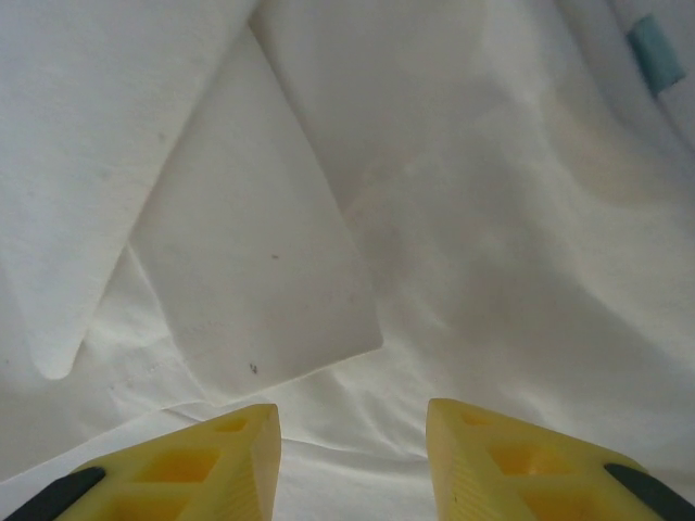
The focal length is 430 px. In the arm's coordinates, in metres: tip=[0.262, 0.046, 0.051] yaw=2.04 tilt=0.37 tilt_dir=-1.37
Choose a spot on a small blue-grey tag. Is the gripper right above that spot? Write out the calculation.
Small blue-grey tag: at (655, 54)
Spot straight below the gripper: (396, 338)
Gap right in the image ≈ 0.051 m
Gap up in the image ≈ 0.074 m
Image right, in the arm's axes = (cos(yaw), sin(yaw)) = (cos(2.04), sin(2.04)) = (-0.452, 0.892)
Image up, in the arm's axes = (-sin(yaw), cos(yaw)) = (-0.892, -0.452)
Move = gap right × image right + gap up × image up = 0.051 × (-0.452, 0.892) + 0.074 × (-0.892, -0.452) = (-0.089, 0.012) m
Target = tip + move = (0.262, 0.046) + (-0.089, 0.012) = (0.173, 0.058) m
Length of the move = √((-0.089)² + 0.012²) = 0.090 m
Lined up (within 0.02 m)? 0.090 ≥ 0.02, so no
